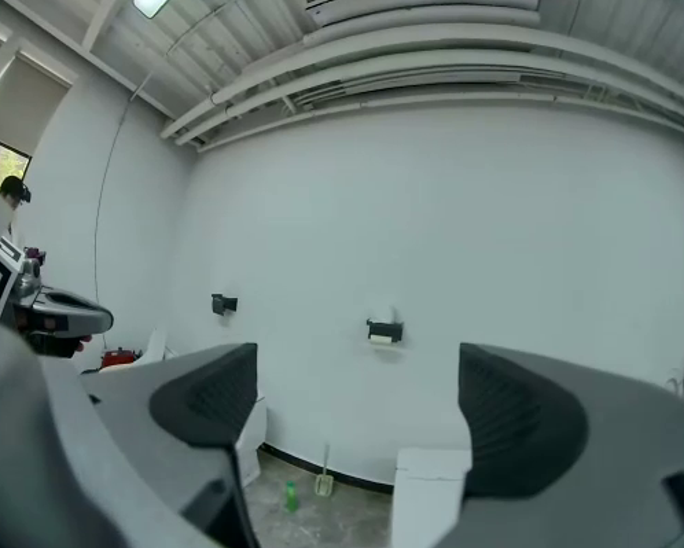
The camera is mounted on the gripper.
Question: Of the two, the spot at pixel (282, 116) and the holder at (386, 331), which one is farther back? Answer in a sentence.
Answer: The spot at pixel (282, 116) is the more distant one.

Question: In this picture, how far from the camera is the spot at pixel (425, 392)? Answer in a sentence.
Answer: I'd estimate 915 mm.

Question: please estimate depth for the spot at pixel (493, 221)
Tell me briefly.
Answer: Close to 848 mm.

